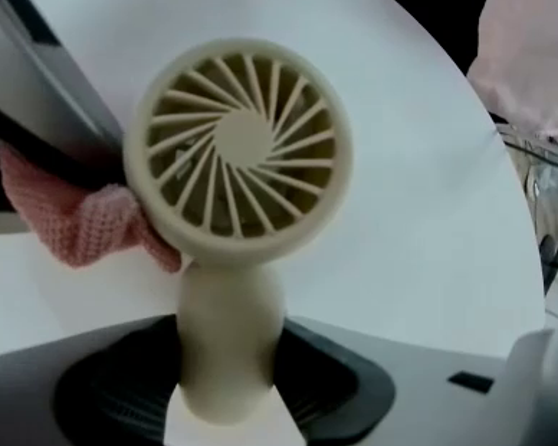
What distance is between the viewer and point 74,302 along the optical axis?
0.10 meters

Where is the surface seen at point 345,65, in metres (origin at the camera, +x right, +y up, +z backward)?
(0.039, 0.081, -0.099)

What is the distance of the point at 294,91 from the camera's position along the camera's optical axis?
6.1 cm

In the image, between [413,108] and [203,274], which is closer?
[203,274]

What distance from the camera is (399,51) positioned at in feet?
0.34

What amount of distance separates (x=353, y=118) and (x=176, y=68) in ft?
0.29

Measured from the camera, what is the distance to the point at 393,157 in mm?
113

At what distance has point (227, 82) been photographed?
2.31 inches

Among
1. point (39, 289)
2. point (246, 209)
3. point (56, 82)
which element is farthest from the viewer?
point (39, 289)

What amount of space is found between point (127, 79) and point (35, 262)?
137 millimetres

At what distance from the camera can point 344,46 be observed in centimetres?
9.7

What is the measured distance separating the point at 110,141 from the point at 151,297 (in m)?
0.09

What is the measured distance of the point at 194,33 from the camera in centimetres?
8.2

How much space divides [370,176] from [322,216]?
6.1 centimetres

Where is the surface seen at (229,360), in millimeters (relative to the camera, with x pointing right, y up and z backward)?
(-17, -54, -75)

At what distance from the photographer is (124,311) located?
0.10m

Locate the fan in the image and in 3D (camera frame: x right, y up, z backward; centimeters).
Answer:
(238,147), at (-1.1, 2.2, -6.0)

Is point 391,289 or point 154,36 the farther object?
point 391,289
